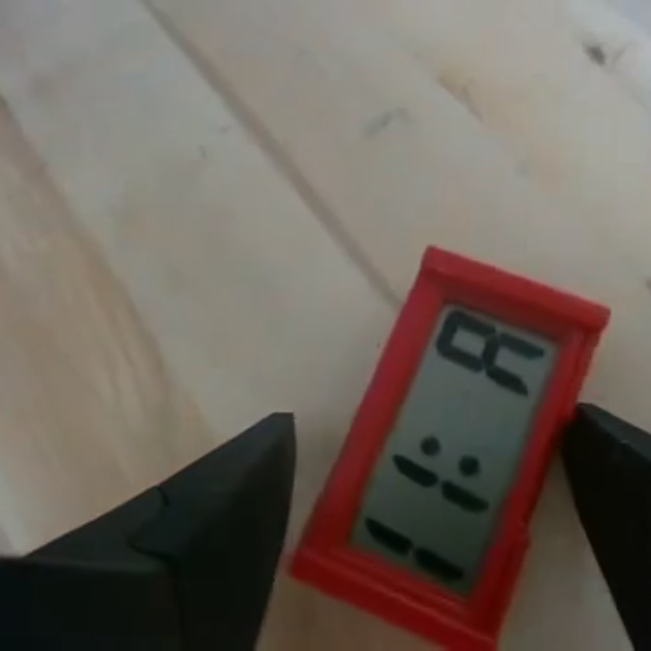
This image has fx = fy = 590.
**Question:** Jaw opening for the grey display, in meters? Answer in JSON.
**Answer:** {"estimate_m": 0.022}

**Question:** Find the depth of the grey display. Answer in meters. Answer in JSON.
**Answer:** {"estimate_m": 0.101}

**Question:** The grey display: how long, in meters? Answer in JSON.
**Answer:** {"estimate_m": 0.045}

